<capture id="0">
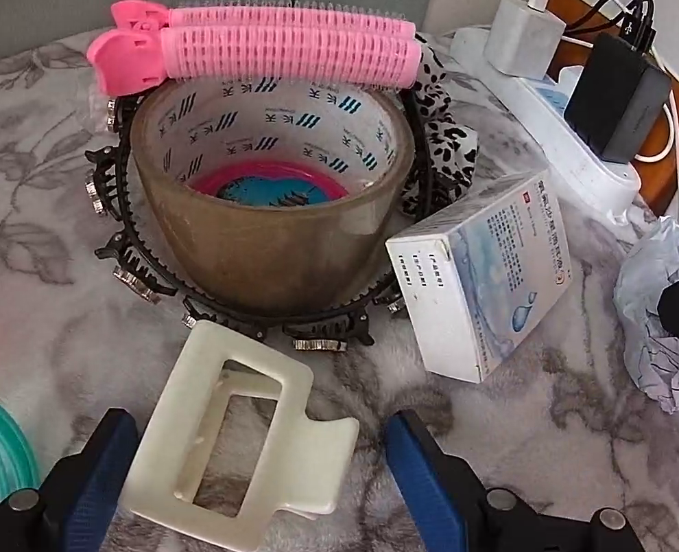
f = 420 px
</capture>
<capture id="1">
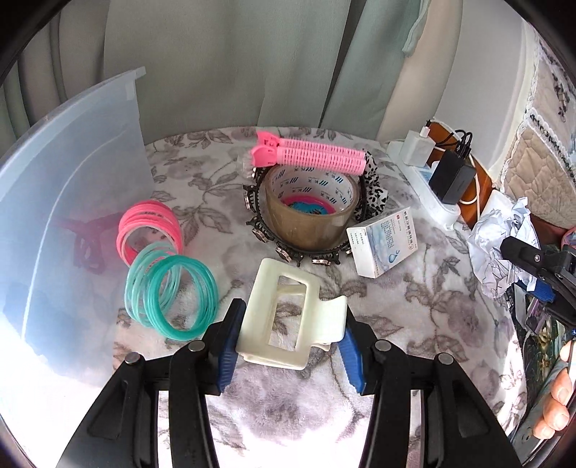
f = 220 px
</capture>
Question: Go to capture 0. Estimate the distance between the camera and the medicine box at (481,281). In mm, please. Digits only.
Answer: 114

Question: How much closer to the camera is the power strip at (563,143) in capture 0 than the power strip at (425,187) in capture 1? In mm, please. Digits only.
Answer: 43

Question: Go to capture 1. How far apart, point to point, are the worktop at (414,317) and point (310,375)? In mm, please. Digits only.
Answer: 109

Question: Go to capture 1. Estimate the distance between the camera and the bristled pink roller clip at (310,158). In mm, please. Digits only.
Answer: 187

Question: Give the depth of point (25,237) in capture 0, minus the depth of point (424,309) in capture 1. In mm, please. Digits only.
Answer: -40

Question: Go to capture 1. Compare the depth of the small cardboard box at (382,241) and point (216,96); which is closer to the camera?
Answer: small cardboard box at (382,241)

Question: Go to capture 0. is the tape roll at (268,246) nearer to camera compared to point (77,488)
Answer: No

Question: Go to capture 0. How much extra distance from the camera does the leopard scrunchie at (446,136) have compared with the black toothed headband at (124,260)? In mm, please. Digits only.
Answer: 70

